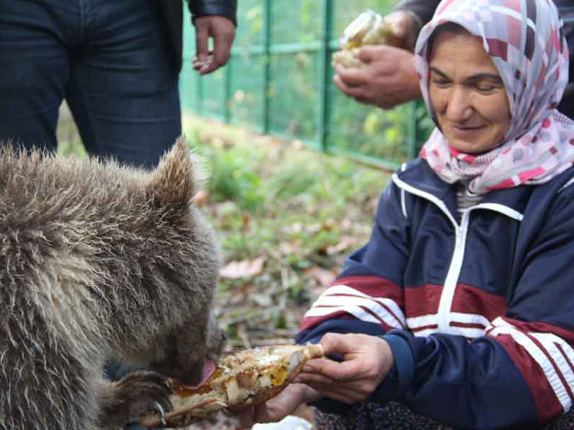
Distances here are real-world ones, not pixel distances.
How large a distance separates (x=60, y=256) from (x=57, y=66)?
120 centimetres

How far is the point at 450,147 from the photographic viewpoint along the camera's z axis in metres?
2.75

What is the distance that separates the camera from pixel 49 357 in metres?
2.02

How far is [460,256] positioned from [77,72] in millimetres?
1825

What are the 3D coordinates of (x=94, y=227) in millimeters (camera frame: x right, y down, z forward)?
(-590, 38, 2154)

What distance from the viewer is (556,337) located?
7.54ft

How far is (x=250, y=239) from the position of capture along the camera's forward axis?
236 inches

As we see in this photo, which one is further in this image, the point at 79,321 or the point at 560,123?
the point at 560,123

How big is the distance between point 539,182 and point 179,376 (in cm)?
148

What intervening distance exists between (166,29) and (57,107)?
60 cm

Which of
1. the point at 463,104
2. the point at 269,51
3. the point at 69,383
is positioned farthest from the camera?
the point at 269,51

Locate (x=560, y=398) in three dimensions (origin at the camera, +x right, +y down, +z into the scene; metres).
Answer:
(0.88, 0.59, 2.30)

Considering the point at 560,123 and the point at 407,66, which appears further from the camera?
the point at 407,66

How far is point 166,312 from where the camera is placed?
7.61 feet

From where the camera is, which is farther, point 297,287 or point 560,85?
point 297,287

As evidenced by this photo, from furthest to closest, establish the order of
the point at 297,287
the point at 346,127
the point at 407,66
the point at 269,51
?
the point at 269,51, the point at 346,127, the point at 297,287, the point at 407,66

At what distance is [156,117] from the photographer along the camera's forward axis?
3221 mm

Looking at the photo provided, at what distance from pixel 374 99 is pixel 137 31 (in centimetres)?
122

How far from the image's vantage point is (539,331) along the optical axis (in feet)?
7.67

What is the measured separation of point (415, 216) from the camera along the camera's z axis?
2845 millimetres

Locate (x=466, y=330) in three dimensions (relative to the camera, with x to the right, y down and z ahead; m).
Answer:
(0.66, 0.42, 2.61)

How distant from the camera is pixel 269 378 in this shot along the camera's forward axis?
239 cm

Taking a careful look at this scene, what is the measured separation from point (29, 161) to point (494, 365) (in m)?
1.66
